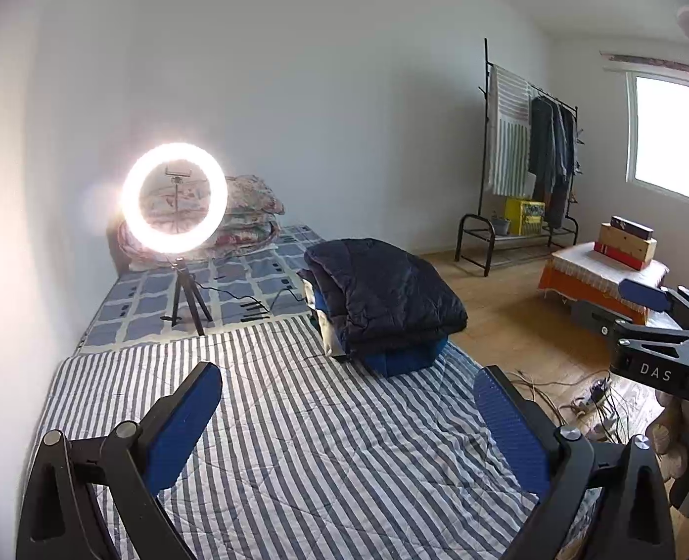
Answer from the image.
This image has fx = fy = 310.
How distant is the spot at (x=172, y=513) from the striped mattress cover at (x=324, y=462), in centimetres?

Approximately 24.2 centimetres.

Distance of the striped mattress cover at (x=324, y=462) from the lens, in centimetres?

The camera is 40.0 centimetres from the striped mattress cover at (x=324, y=462).

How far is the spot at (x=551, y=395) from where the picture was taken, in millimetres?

Close to 875 millimetres.

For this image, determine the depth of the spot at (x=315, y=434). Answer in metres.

The spot at (x=315, y=434) sits about 0.452 metres away.

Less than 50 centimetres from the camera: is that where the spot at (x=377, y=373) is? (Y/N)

N

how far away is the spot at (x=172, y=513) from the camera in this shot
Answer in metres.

Approximately 0.272 metres.

